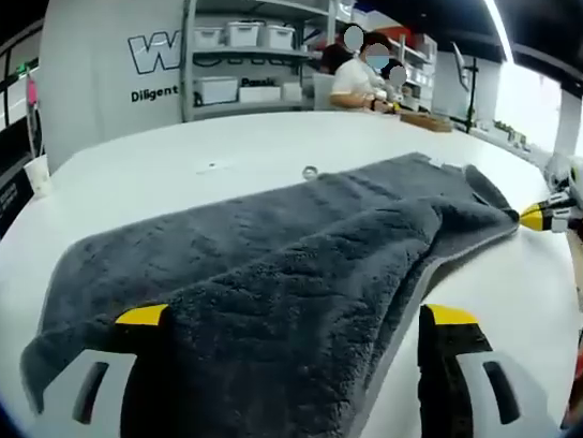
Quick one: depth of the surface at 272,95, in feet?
roughly 7.4 ft

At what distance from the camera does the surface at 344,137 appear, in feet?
roughly 1.9 ft

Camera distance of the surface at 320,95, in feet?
roughly 5.2 ft

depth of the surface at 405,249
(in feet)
roughly 0.5 ft

